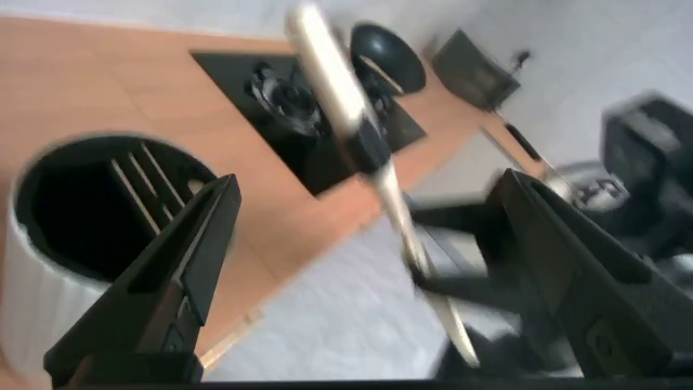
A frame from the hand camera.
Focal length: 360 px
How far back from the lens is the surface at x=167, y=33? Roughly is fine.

Approx. 738 mm

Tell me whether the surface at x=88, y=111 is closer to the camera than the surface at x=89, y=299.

No

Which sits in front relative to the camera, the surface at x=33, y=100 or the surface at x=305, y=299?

The surface at x=33, y=100

